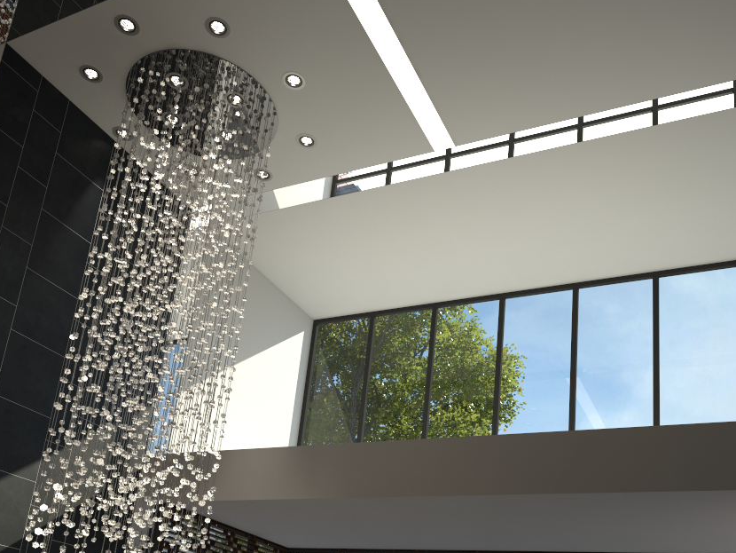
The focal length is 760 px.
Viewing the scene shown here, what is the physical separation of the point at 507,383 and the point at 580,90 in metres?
3.44

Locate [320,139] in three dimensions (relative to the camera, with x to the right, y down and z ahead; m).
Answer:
(-0.43, -1.19, 7.40)

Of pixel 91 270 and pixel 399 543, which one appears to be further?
pixel 399 543

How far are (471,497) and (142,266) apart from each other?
3153 mm

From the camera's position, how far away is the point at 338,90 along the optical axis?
270 inches

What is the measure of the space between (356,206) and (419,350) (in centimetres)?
221

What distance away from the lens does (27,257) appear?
6511 millimetres

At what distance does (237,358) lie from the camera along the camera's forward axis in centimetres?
883

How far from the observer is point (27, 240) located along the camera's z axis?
6546 mm

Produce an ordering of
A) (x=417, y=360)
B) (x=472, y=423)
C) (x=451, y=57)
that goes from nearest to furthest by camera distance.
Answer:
(x=451, y=57) → (x=472, y=423) → (x=417, y=360)

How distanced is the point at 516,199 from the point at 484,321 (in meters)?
1.96

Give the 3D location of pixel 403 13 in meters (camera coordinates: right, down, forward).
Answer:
(0.26, -1.84, 6.14)

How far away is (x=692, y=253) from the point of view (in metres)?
8.28

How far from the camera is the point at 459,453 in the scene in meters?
6.06

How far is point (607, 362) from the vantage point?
27.4 feet

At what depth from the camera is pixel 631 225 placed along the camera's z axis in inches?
314

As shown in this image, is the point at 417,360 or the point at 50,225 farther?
the point at 417,360

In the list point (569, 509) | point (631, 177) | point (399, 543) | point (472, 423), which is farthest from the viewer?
point (472, 423)

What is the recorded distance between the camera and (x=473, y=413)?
8.78 metres

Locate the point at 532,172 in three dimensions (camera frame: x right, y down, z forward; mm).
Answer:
(1515, -918, 7469)

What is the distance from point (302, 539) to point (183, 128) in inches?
173

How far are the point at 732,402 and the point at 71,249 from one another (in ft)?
21.1

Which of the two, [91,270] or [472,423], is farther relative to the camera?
[472,423]
